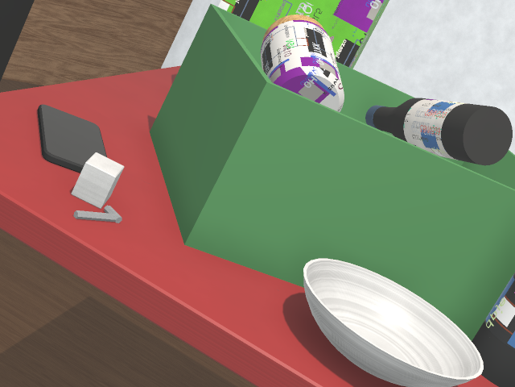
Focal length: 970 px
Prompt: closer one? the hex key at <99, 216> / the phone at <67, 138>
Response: Depth-wise, of the hex key at <99, 216> and the phone at <67, 138>, the nearer is the hex key.

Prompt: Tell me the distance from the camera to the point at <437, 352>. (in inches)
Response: The distance between the camera and the point at <437, 352> comes out to 35.4 inches.

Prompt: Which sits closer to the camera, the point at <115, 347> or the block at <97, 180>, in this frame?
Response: Of the two, the point at <115, 347> and the block at <97, 180>, the one nearest the camera is the block at <97, 180>.

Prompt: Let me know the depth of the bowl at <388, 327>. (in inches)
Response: The image puts the bowl at <388, 327> at a depth of 36.3 inches.

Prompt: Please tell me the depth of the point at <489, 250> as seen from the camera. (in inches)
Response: The distance from the camera to the point at <489, 250> is 38.1 inches.

